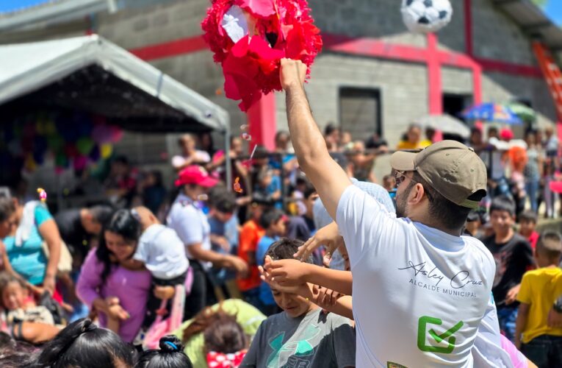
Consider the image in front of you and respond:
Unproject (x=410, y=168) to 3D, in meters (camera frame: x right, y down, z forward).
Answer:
(0.36, -0.04, 1.81)

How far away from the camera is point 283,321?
7.80ft

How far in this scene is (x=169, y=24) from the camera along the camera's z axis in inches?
410

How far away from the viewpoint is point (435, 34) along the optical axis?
12680 millimetres

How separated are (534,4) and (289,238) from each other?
1443cm

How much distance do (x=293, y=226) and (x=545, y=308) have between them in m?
2.17

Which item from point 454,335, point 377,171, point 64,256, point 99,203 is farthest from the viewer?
point 377,171

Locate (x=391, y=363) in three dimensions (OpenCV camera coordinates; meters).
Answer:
(0.30, 0.49, 1.75)

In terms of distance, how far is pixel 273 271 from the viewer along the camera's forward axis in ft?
6.08

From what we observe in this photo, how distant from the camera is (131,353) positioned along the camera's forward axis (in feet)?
7.39

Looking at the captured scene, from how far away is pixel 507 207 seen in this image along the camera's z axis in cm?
438

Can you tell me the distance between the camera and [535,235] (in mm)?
5336

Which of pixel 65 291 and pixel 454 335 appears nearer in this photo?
pixel 454 335

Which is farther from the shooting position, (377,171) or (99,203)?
(377,171)

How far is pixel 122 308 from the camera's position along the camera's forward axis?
4.04m

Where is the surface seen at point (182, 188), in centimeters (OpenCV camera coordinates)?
(-86, 4, 561)

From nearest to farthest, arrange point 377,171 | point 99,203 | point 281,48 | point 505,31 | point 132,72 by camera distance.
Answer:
point 281,48
point 132,72
point 99,203
point 377,171
point 505,31

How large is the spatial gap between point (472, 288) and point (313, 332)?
2.16 feet

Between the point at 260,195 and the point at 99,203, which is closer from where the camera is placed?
the point at 260,195

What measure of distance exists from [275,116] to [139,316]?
5.94m

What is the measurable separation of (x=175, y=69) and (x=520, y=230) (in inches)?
261

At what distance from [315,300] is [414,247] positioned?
44 cm

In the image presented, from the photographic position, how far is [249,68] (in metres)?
2.10
